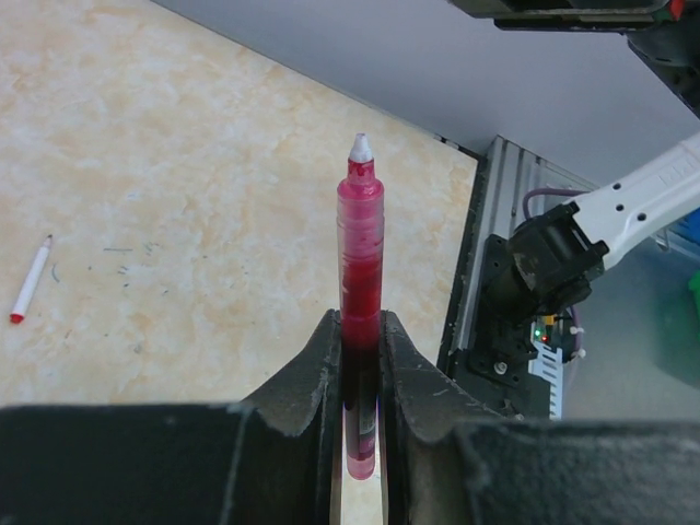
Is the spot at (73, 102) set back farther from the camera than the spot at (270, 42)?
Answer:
no
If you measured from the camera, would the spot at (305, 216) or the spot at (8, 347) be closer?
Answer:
spot at (8, 347)
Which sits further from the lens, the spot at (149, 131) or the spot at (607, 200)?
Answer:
spot at (149, 131)
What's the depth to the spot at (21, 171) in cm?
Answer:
46.0
